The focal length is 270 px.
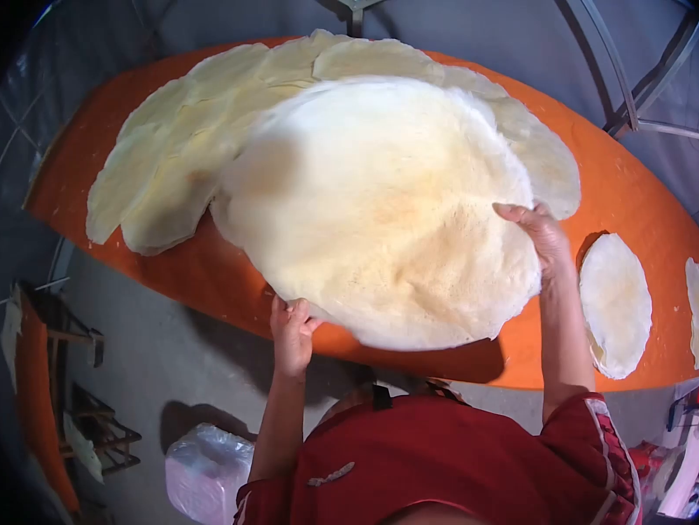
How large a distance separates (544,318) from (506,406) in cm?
108.6

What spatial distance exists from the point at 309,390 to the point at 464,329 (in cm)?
105.2

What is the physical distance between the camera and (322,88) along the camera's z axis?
0.172m

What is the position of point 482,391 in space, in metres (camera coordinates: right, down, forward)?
(0.585, 0.578, 0.990)

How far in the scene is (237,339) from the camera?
1049 mm

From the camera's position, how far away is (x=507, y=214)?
25.9 cm

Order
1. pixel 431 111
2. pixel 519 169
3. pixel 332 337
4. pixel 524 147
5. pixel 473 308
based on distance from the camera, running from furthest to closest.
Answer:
1. pixel 524 147
2. pixel 332 337
3. pixel 473 308
4. pixel 519 169
5. pixel 431 111

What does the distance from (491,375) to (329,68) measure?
865 mm

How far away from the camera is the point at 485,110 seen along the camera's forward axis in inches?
8.21

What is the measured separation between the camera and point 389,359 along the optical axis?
43.2cm

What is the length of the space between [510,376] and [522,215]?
1.150ft

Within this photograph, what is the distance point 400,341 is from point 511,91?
0.838 meters

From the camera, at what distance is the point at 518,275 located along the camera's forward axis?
24.2 centimetres

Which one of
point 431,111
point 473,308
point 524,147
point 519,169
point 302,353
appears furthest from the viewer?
point 524,147

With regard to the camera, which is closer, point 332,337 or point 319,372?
point 332,337

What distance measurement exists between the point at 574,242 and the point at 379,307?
1.764 ft

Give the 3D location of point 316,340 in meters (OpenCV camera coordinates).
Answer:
(-0.059, 0.135, 0.453)

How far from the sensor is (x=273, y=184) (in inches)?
9.05

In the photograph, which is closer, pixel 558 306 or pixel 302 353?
pixel 558 306

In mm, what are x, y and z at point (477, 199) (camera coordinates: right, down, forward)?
(145, -72, 275)

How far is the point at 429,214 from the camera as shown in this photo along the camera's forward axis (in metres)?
0.291

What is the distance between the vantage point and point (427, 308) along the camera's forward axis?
31.4 centimetres
